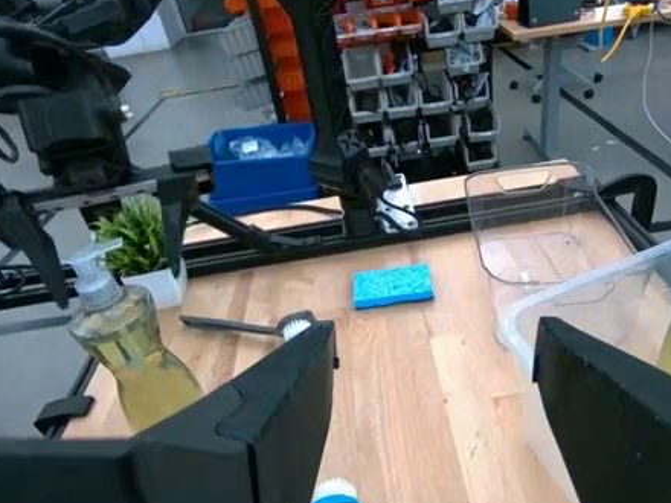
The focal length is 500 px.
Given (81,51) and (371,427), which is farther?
(371,427)

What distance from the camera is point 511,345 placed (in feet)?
1.163

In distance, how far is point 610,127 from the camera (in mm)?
2888

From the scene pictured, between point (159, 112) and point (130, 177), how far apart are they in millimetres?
4353

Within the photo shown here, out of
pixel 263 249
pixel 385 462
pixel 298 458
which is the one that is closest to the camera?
pixel 298 458

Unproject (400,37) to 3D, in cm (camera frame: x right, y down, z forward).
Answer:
(28.7, -93.5, 211.9)

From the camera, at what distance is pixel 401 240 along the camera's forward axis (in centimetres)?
75.1

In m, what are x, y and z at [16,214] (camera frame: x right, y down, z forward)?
(-0.227, -0.027, 0.373)

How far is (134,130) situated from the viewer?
4.093m

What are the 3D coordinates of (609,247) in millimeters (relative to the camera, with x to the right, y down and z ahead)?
(380, -5, 644)

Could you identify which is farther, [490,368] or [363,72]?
[363,72]

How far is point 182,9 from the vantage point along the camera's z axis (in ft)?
18.788

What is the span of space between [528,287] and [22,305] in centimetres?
77.2

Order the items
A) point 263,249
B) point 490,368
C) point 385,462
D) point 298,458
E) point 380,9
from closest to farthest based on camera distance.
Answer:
point 298,458 < point 385,462 < point 490,368 < point 263,249 < point 380,9

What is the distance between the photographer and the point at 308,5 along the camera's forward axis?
56.5 centimetres

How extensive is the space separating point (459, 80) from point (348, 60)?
519 mm

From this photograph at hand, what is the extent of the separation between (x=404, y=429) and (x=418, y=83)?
2.010m

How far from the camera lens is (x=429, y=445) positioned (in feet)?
1.515

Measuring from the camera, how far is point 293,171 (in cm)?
232.6

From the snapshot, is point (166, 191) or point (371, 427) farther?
point (371, 427)

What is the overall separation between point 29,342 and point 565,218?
2259 mm

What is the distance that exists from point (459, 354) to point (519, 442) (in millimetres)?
125

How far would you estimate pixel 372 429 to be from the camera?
1.612 feet
